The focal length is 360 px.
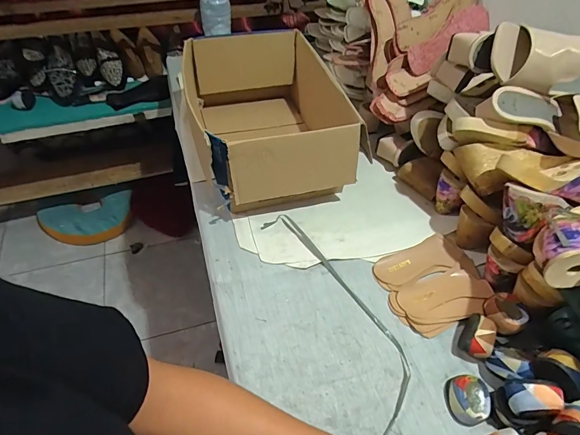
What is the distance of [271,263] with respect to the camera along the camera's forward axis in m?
0.64

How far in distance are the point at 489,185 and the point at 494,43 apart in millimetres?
214

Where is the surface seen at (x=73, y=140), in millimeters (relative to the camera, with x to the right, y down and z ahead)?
(-918, -326, 1539)

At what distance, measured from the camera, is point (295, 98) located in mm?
889

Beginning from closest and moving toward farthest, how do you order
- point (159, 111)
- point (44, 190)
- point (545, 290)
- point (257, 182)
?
1. point (545, 290)
2. point (257, 182)
3. point (159, 111)
4. point (44, 190)

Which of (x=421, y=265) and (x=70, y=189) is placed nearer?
(x=421, y=265)

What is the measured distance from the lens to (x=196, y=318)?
1.32 meters

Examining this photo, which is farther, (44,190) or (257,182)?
(44,190)

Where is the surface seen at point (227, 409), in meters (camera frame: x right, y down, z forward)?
(-0.052, 0.161, 0.305)

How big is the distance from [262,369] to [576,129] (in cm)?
57.8

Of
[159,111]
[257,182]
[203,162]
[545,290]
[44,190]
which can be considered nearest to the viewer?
[545,290]

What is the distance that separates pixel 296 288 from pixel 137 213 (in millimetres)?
1145

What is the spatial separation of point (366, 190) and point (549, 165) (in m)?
0.32

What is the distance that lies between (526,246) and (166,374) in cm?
52.6

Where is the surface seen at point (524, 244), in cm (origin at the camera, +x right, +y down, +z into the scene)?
(35.1, 4.0, 54.5)

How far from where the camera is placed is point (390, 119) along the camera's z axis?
0.73m

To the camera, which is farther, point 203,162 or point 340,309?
point 203,162

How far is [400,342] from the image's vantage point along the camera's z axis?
1.886 feet

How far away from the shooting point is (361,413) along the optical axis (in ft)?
1.67

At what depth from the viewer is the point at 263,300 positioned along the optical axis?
0.60 meters

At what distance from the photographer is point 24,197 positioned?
1329 mm

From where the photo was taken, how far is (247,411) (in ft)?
1.01

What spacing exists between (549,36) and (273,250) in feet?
1.73
